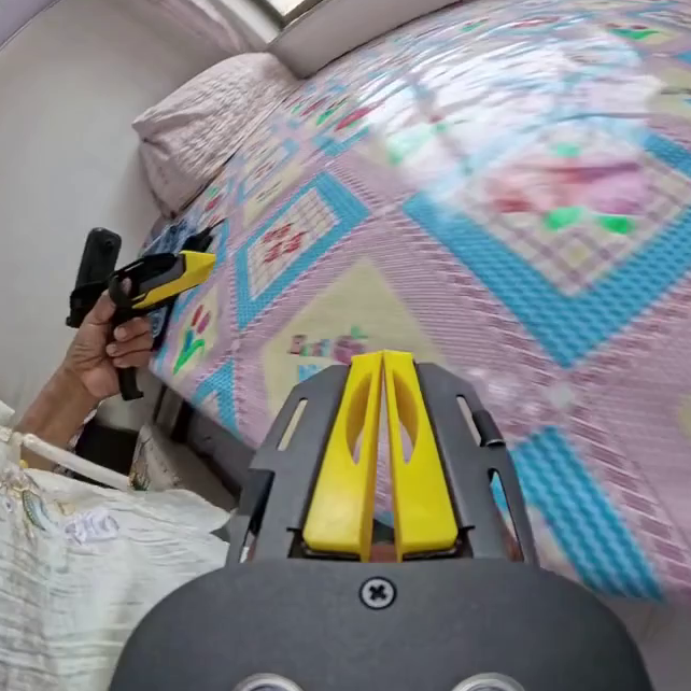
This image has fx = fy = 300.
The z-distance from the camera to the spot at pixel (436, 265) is 0.241 m.
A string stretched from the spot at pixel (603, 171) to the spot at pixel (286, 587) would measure 0.314 m.
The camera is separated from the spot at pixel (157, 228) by 1.719 m.
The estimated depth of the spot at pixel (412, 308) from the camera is 0.239 m.
